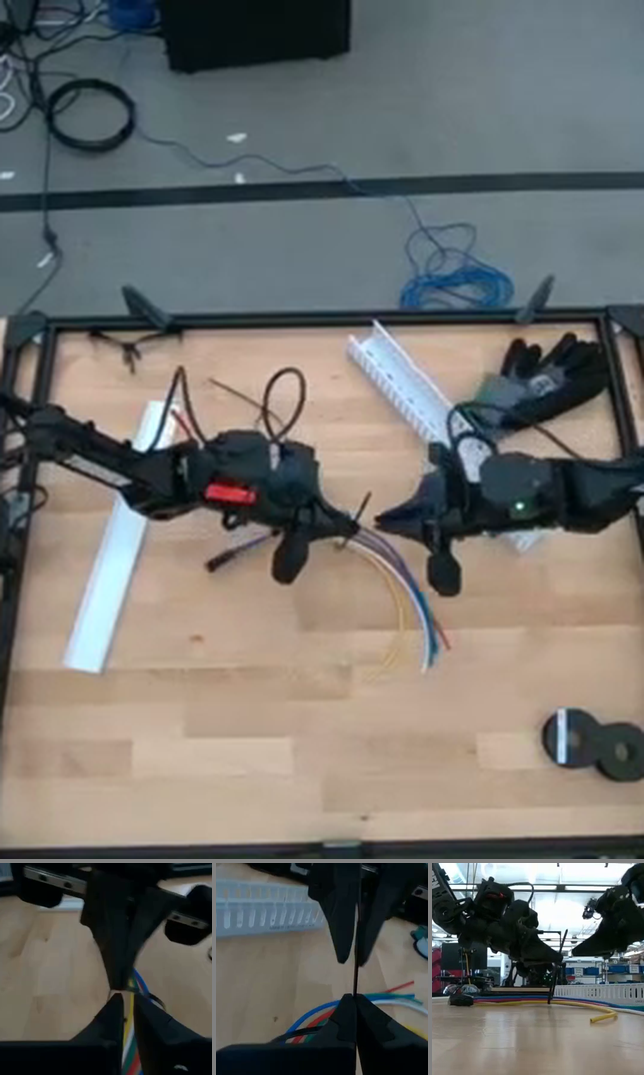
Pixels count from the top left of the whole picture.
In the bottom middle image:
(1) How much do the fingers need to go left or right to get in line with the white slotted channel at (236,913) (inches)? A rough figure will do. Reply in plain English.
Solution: The side offset from the fingertips to the white slotted channel at (236,913) works out to 5 inches to the left.
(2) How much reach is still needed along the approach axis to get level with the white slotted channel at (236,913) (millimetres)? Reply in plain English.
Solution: Moving straight along its axis, the tool tip reaches the level of the white slotted channel at (236,913) after 133 millimetres.
